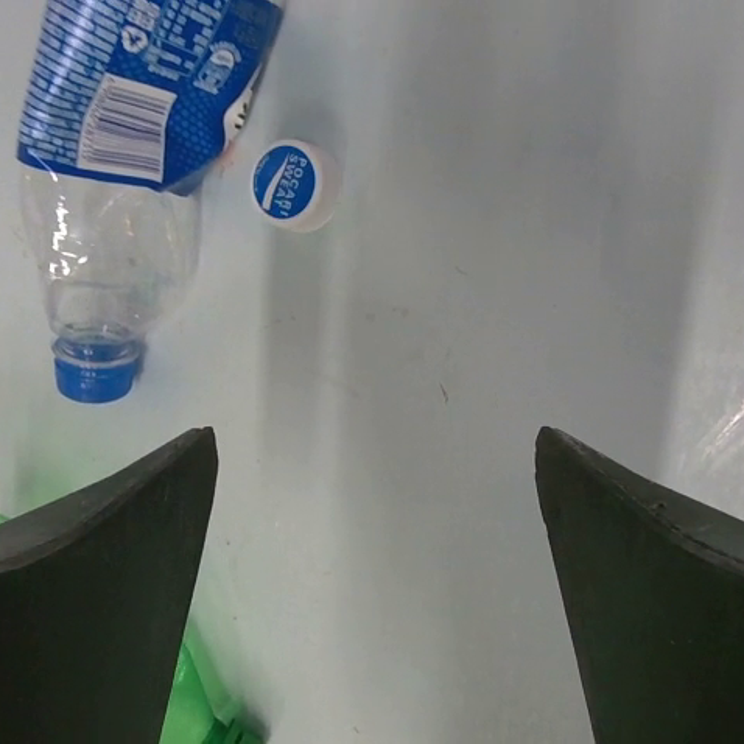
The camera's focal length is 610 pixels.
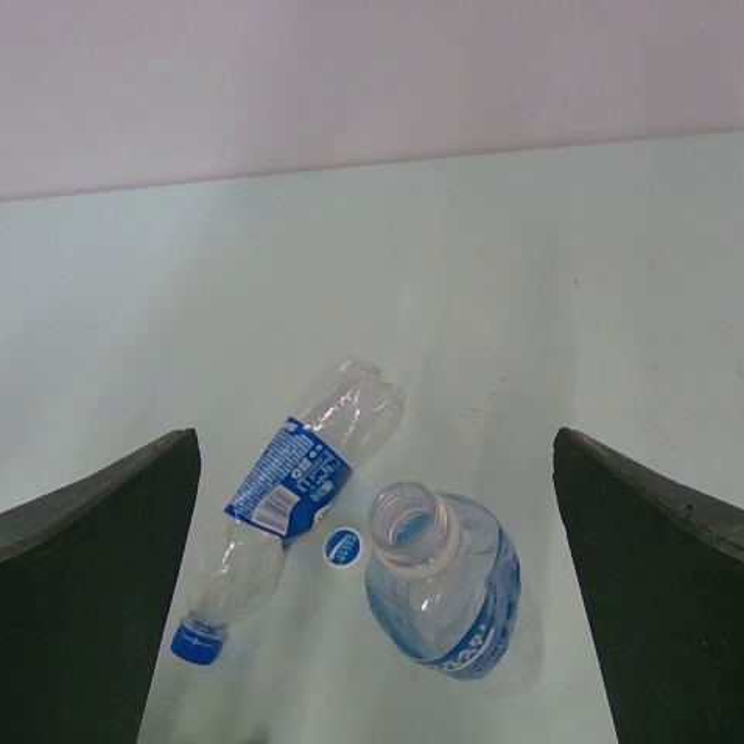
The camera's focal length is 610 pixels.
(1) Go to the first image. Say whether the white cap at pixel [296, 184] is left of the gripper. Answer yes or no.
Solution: yes
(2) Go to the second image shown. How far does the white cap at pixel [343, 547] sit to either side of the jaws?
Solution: Roughly 1 inch to the left.
